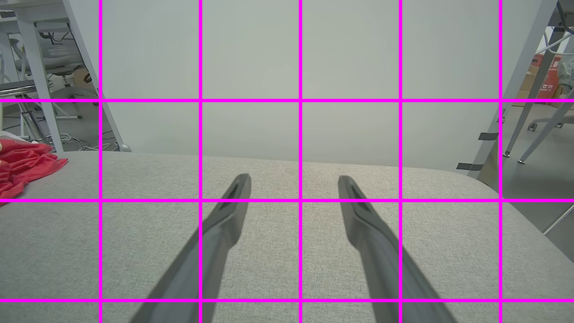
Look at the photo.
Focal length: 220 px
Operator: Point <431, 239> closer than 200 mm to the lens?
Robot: Nope
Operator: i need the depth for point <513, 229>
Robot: 313 mm
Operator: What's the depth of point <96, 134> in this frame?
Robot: 1624 mm
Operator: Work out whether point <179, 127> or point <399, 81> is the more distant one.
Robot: Point <179, 127>
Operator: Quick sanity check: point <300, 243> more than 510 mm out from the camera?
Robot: Nope
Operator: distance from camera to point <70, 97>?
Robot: 2060 mm
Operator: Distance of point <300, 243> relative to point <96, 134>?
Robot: 2013 mm
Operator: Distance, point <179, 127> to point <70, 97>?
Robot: 2253 mm
